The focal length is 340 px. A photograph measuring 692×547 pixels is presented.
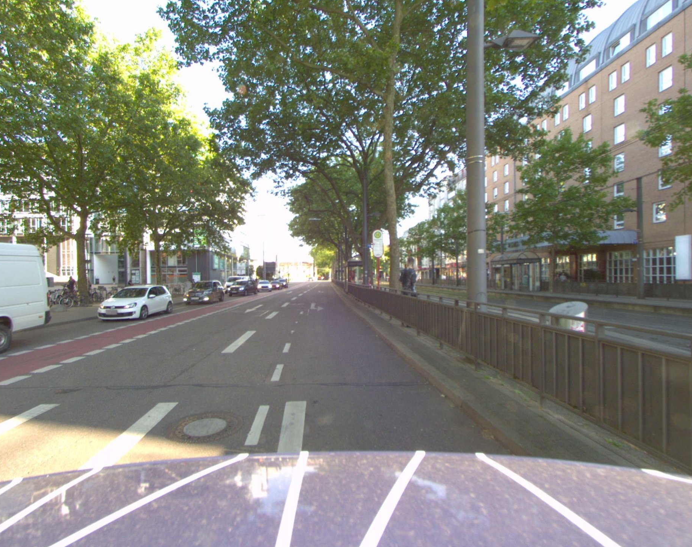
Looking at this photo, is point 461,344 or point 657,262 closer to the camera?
point 461,344

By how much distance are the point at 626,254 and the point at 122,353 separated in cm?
4352

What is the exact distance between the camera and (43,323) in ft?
26.6

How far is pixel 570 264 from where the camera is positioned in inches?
1724

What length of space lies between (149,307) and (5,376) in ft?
27.5

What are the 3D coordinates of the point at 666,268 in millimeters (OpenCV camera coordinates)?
(26580, -353, 32666)

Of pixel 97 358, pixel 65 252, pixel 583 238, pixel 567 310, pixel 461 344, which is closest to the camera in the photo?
pixel 461 344

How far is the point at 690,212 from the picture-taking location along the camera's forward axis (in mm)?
30650

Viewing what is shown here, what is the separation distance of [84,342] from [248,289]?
24.2 meters

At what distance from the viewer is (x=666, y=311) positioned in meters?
14.9

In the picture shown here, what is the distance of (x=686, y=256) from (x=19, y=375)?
41.3 metres

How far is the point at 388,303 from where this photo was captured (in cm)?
1090

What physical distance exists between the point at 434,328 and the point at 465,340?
1.42 metres

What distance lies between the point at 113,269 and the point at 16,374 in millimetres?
73088

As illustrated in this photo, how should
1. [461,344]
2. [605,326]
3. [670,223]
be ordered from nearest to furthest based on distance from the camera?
[461,344]
[605,326]
[670,223]

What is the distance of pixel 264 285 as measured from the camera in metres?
41.6

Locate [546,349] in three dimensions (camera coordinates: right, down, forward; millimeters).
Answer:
(1939, 757, 3672)

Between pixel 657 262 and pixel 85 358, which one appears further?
pixel 657 262

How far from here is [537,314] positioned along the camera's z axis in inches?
614

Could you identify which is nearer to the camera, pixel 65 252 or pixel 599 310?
pixel 599 310

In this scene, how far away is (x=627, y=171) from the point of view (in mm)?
36253

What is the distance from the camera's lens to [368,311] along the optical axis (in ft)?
47.9

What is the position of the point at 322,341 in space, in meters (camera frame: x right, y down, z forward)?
(-0.68, 1.78, 8.86)
